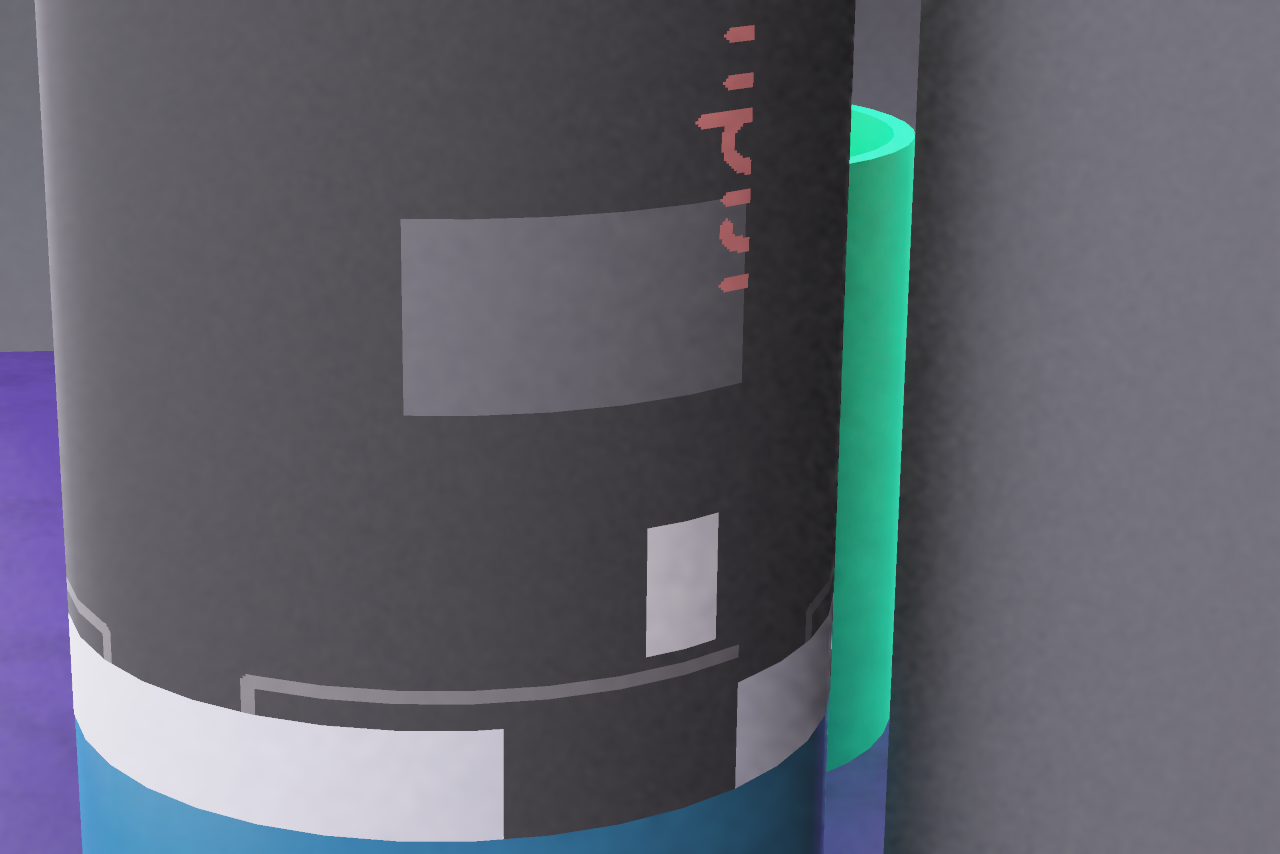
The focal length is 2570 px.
**Quick sanity check: the spot at (x=357, y=775) more than 4 inches out from the camera? Write 1 for yes and 0 for no.**
1

**How far from the spot at (x=993, y=850) is the spot at (x=1053, y=831)?**
1 inch.

**Compute the norm of the vector from the spot at (x=186, y=534) to the spot at (x=1036, y=573).**
3 inches.

**What's the distance to the spot at (x=1053, y=831) from the camera position?**
9 inches.

**Estimate depth: the spot at (x=993, y=850).**
10 inches.

**Does the gap between the lens and the spot at (x=829, y=25) exceed 23 inches? Write 1 for yes and 0 for no.**
0

**Tell me the distance between the camera and the spot at (x=1036, y=573).**
9 inches.

**What depth does the camera see the spot at (x=187, y=581) at?**
10 inches.

